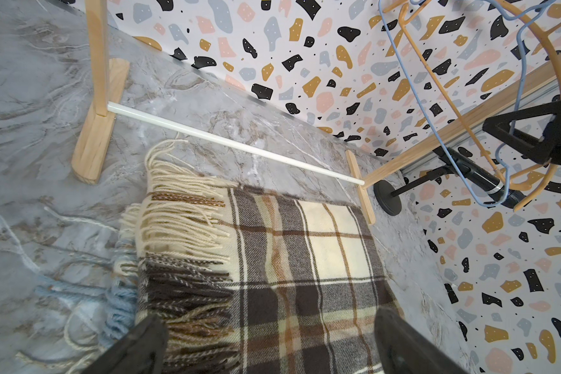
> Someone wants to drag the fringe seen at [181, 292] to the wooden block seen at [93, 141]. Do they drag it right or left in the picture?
left
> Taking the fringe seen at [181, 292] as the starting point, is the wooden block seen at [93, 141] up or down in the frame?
up
